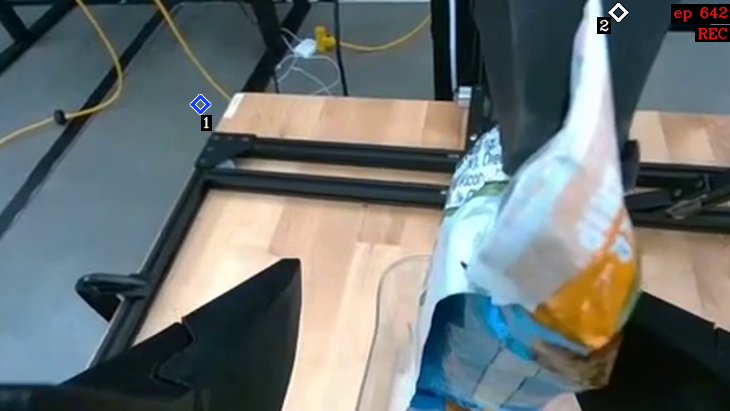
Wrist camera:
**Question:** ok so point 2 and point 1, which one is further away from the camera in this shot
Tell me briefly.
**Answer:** Probably point 1.

